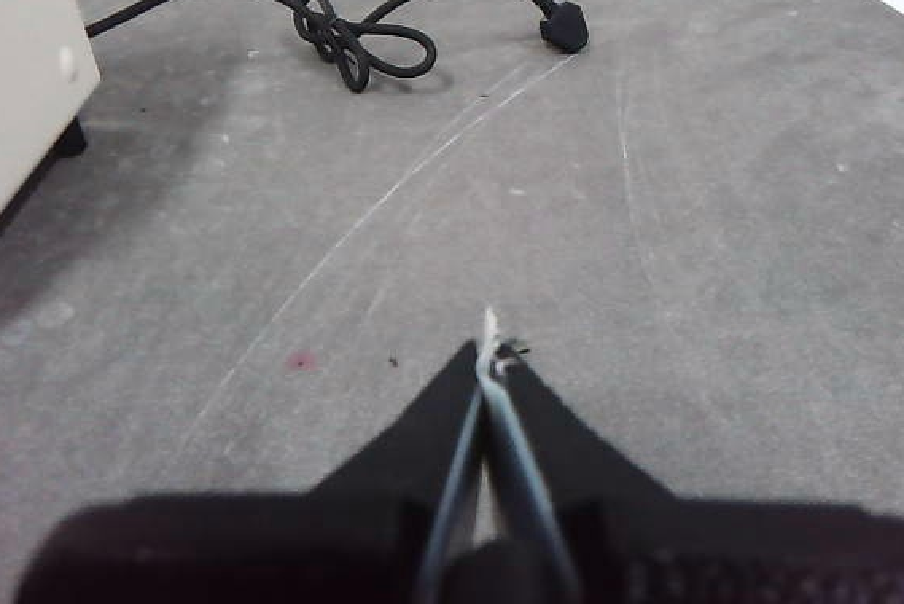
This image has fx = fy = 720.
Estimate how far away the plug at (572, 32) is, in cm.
54.8
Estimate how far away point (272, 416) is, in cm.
26.1
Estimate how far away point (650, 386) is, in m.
0.274
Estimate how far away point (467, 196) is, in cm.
38.3
